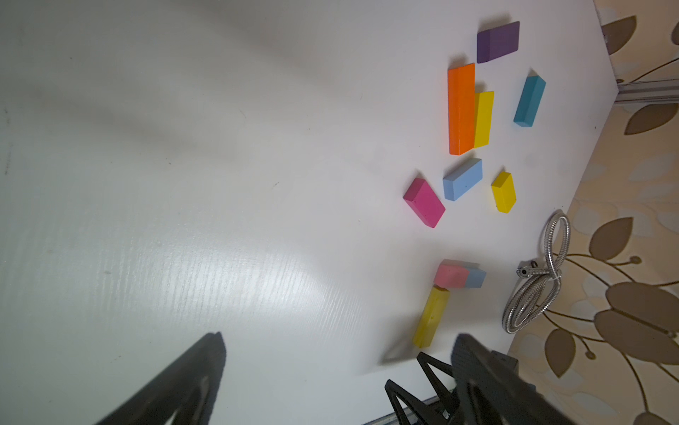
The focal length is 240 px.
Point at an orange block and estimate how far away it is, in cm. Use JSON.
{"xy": [460, 75], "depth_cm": 25.4}
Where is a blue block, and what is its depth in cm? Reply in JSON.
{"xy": [534, 87], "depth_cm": 33.1}
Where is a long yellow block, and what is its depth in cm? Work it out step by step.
Location: (439, 294)
Endpoints: (419, 347), (442, 288)
Size in pixels = sqrt((442 - 419)**2 + (347 - 288)**2) = 63 px
Physical size ~ 9.3 cm
Depth = focal length * physical size / size in pixels = 240 * 9.3 / 63 = 35.4 cm
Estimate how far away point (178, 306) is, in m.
0.181
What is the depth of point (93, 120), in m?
0.133
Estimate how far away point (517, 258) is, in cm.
49.2
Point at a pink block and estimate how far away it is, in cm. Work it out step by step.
Location: (421, 197)
Endpoints: (414, 211), (435, 194)
Size in pixels = sqrt((435 - 414)**2 + (211 - 194)**2) = 27 px
Physical size ~ 3.3 cm
Depth = focal length * physical size / size in pixels = 240 * 3.3 / 27 = 29.3 cm
